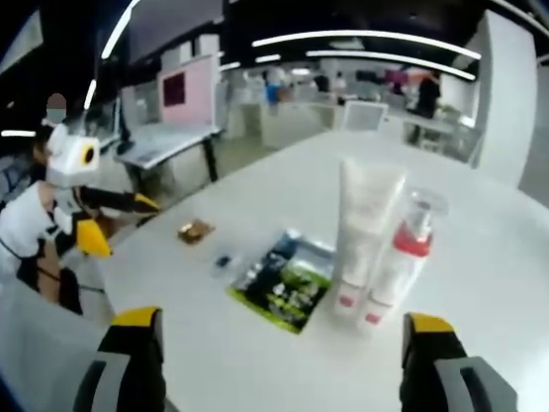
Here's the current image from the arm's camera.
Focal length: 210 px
Operator: Out of the spot at column 387, row 84 and the spot at column 136, row 258, which is closer in?
Robot: the spot at column 136, row 258
Operator: What's the distance to the spot at column 320, row 249 from the camera position? [millimetres]
Robot: 329 mm
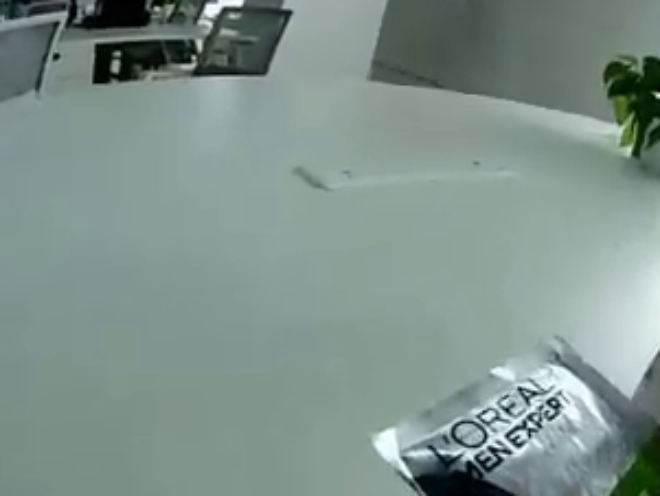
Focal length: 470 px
Operator: Out of the spot at column 511, row 286 and the spot at column 312, row 367, which is closer in?
Robot: the spot at column 312, row 367
Operator: What's the distance to the spot at column 492, row 113 from the camera position? [millimetres]
Robot: 985 mm
